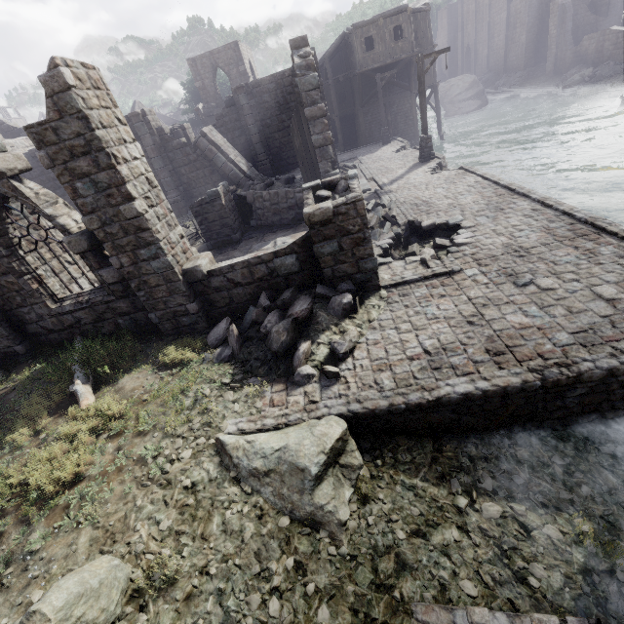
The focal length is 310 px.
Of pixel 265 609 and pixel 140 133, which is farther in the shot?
pixel 140 133

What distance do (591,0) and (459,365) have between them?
191ft

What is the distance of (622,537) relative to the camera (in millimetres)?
3986

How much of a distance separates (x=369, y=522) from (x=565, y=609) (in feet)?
7.37

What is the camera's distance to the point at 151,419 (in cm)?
591

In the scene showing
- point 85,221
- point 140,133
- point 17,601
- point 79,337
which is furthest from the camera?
point 140,133

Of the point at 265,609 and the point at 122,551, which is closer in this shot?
the point at 265,609

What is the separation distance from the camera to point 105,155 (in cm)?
617

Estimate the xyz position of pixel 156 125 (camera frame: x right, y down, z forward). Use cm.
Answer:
(-932, -1119, 1870)

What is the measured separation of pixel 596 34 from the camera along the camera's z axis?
101ft

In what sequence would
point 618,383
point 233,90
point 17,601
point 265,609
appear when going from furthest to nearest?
point 233,90 → point 618,383 → point 17,601 → point 265,609

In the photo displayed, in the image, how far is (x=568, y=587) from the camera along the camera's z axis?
3650mm

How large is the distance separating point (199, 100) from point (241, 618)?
197 ft

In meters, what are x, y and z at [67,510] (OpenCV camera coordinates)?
(-3.62, 2.94, 4.63)

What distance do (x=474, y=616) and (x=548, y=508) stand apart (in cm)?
196

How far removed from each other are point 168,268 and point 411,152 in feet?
62.0

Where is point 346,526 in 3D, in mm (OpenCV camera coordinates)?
(444, 2746, 4004)

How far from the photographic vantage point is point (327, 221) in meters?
6.88

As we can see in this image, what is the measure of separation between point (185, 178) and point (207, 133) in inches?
126

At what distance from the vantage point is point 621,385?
15.3 ft

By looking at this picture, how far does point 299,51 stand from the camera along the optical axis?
12531mm

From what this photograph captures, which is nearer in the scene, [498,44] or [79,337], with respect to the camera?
[79,337]

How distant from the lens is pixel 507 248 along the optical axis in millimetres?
7965
